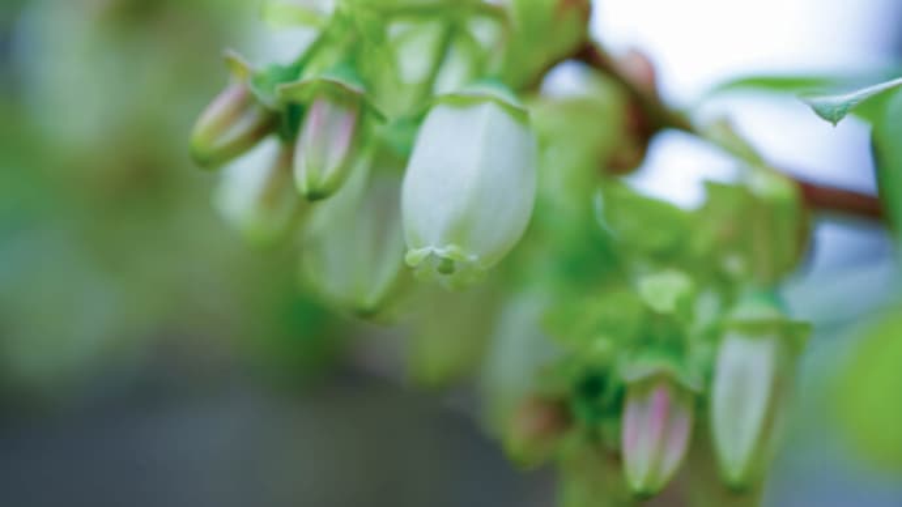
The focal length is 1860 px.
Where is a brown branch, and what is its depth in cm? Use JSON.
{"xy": [680, 122], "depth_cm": 10.4}
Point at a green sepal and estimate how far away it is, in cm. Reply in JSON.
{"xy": [330, 86], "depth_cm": 8.8}
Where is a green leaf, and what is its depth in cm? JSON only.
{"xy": [777, 84], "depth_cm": 10.9}
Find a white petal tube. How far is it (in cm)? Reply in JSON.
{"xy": [467, 190], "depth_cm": 8.5}
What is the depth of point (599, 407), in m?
0.094
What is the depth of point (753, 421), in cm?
8.8
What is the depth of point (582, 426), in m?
0.095
